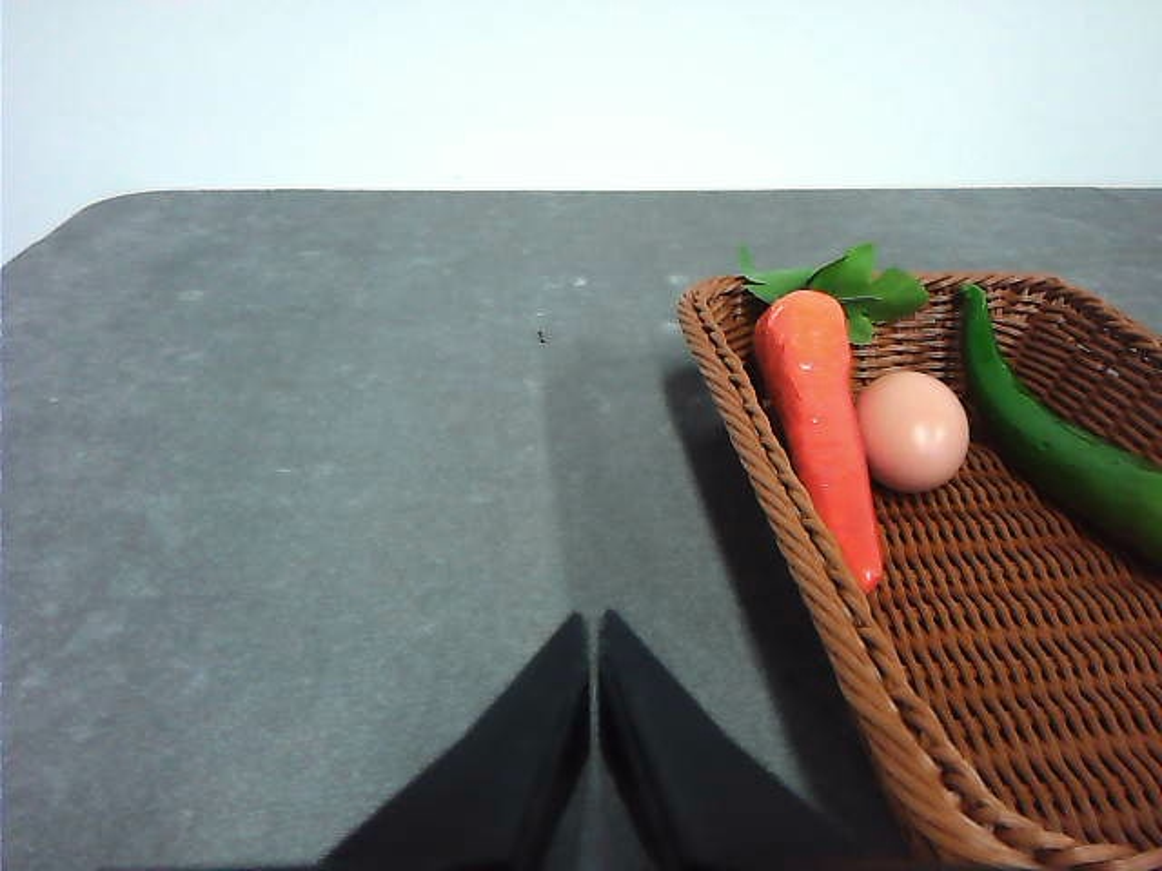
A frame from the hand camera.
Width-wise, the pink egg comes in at 4.0 centimeters.
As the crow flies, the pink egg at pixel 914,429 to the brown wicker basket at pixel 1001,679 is 9.8 centimeters.
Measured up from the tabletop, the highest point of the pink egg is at 5.1 centimeters.
